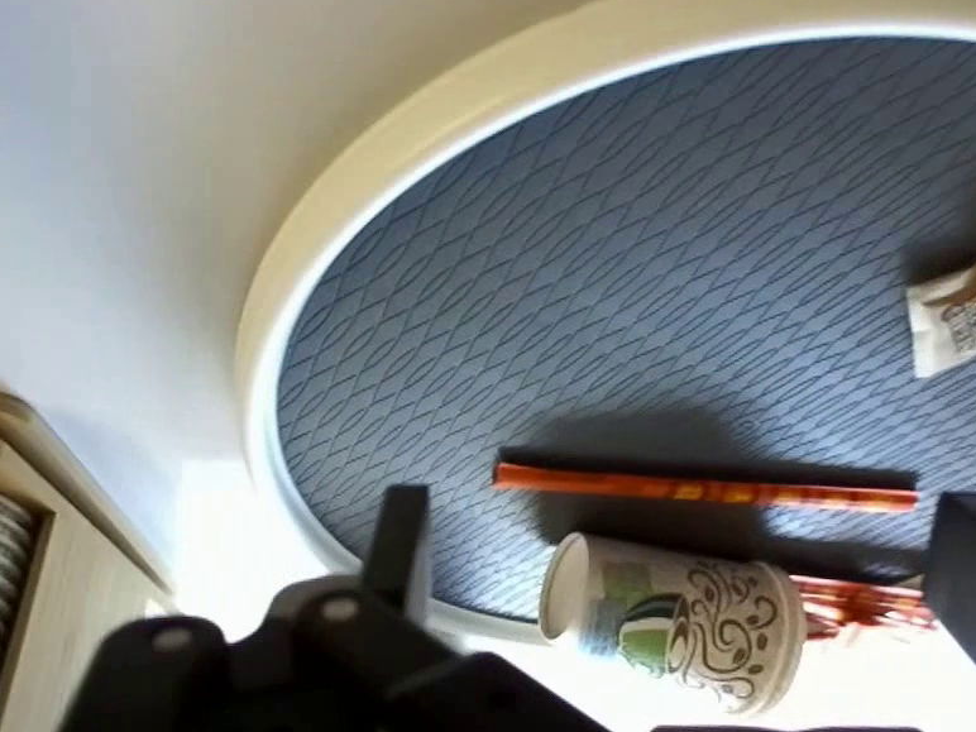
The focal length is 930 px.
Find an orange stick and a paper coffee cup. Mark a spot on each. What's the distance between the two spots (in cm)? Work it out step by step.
Orange stick: pixel (515, 478), depth ~ 45.4 cm
Paper coffee cup: pixel (694, 617), depth ~ 47.5 cm
Offset in the image plane ~ 11.7 cm
Depth offset = 47.5 - 45.4 = 2.1 cm
Total distance = sqrt(offset in the image plane**2 + depth offset**2) = sqrt(11.7**2 + 2.1**2) = 11.9 cm
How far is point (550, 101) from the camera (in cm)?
28.7
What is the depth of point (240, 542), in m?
0.536
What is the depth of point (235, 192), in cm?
33.7
